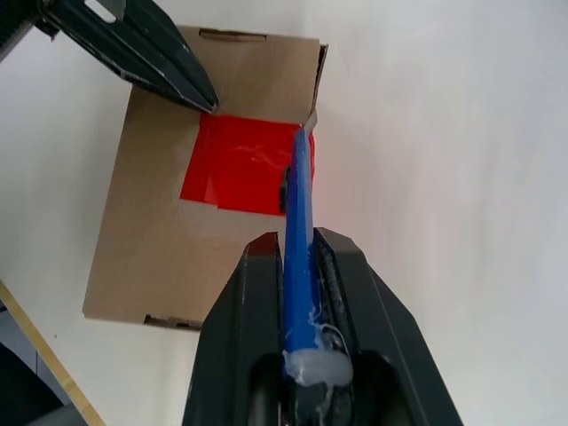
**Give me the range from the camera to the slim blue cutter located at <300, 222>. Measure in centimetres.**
8.2 cm

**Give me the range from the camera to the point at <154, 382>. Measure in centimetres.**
19.8 cm

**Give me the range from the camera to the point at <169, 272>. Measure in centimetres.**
15.1 cm

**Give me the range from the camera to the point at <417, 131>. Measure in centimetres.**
22.1 cm

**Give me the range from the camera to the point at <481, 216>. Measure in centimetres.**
21.0 cm

